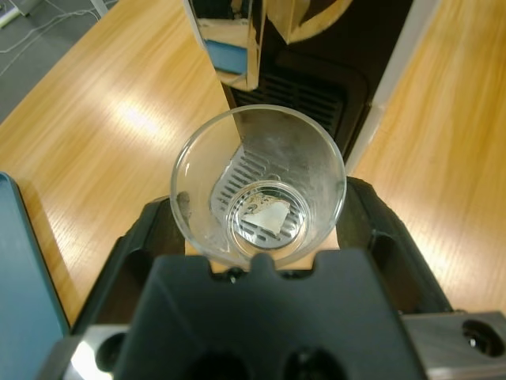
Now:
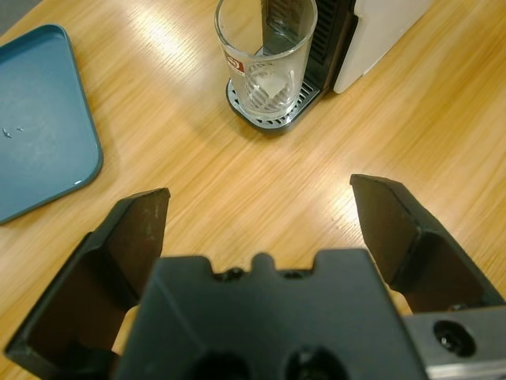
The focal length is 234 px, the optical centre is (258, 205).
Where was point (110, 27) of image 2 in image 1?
[62, 158]
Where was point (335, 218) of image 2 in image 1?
hidden
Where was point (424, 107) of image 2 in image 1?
[457, 163]
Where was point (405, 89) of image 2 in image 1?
[425, 148]
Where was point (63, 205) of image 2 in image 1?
out of view
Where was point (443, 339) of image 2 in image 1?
on the gripper
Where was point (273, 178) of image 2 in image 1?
hidden
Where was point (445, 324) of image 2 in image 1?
on the gripper
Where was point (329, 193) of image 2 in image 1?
hidden
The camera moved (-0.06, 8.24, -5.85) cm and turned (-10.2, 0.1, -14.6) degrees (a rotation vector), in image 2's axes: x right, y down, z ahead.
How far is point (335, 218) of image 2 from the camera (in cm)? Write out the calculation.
In image 1: hidden, so can't triangulate
Estimated depth ≈ 24.3 cm
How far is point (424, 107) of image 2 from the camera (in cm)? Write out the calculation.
In image 1: (457, 163)
Lens distortion: small
Without the rotation = (457, 163) rotated by (10.2, -0.1, 14.6) degrees = (472, 173)
Shift in y = 173 - 107 = 66 px
Pixels from centre = 173 - 205 = -32 px
Depth = (focal length * move down - pixels from centre * move ahead) / shift = (234 * 8.24 - (-32) * (-5.85)) / 66 = (1928.16 - 187.2) / 66 = 1740.96 / 66 = 26.4 cm
